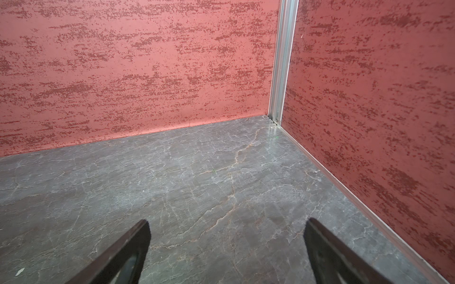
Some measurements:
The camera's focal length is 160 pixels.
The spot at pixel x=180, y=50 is 18.0 centimeters above the table.
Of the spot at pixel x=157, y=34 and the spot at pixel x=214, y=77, the spot at pixel x=214, y=77 is lower.
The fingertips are 12.3 centimeters off the table.
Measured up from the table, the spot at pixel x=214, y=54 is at 16.7 centimeters.
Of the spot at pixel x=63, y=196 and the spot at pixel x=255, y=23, the spot at pixel x=63, y=196 is lower.
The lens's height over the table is 21.6 centimeters.
